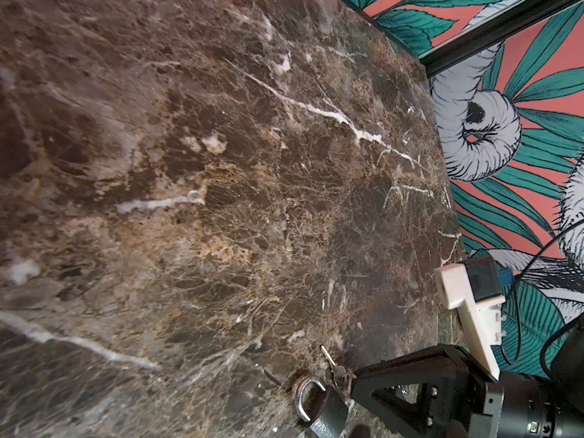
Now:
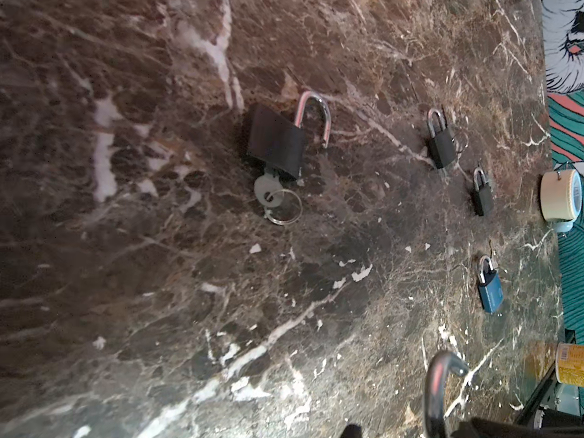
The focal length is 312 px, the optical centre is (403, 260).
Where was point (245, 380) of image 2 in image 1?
out of view
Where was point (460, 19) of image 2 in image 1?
[333, 207]
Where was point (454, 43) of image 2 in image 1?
[328, 247]
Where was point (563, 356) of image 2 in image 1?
out of view
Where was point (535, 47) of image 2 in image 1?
[432, 154]
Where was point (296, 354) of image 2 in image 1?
out of view
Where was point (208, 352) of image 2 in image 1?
out of view
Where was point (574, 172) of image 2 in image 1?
hidden
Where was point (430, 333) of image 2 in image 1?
out of view
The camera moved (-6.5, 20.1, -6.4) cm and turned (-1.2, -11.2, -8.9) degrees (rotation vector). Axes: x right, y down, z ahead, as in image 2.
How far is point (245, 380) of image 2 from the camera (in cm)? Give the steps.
Same point in image 1: out of view, so can't triangulate
Depth: about 16.5 cm
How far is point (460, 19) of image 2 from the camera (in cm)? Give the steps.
Same point in image 1: (333, 207)
Lens distortion: small, but non-square pixels can throw off triangulation
Depth: about 35.8 cm
